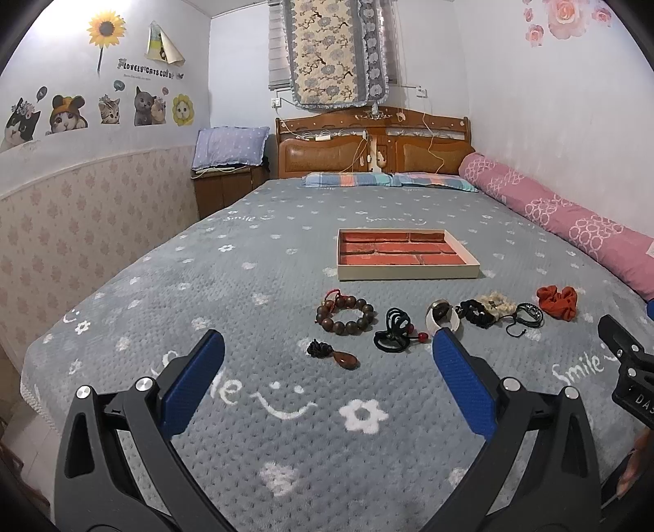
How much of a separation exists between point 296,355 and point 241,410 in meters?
0.12

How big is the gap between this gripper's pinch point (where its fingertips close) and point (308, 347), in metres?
0.23

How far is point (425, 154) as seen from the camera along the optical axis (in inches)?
75.56

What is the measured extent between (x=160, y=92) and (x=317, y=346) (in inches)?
84.36

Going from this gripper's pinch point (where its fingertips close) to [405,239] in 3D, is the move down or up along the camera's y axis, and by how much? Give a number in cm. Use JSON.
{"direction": "up", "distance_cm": 9.8}

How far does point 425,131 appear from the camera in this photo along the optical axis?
194.7cm

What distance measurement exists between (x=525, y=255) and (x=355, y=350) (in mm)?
639

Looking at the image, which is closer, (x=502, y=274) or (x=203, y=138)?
(x=502, y=274)

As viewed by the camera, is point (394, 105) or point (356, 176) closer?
point (356, 176)

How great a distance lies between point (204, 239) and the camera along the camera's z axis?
31.62 inches

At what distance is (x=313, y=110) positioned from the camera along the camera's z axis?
2016mm

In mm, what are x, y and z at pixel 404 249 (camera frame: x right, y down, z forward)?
(211, -30, 666)

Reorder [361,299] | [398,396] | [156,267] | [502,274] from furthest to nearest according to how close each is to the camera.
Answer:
1. [156,267]
2. [502,274]
3. [361,299]
4. [398,396]

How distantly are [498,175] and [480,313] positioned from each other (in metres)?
1.53

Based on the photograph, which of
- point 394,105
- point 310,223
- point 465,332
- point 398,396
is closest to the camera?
point 398,396

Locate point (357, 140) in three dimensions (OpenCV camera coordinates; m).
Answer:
(0.266, -1.037, 1.995)

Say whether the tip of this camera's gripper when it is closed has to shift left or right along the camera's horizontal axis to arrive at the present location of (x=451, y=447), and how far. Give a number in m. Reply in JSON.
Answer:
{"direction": "right", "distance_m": 0.132}

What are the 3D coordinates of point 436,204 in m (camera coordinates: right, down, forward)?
(0.574, -0.296, 1.219)

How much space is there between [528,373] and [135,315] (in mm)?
688

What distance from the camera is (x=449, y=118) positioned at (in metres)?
1.88

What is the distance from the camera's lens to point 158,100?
4.331 feet

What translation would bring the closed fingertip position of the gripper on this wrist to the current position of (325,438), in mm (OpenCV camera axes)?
(-1, 151, 86)

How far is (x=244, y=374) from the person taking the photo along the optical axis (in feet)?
0.98

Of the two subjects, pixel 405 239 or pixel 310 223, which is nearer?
pixel 405 239

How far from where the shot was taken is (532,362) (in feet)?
0.87

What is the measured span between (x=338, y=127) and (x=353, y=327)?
2095 mm

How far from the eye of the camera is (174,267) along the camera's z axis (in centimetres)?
59.6
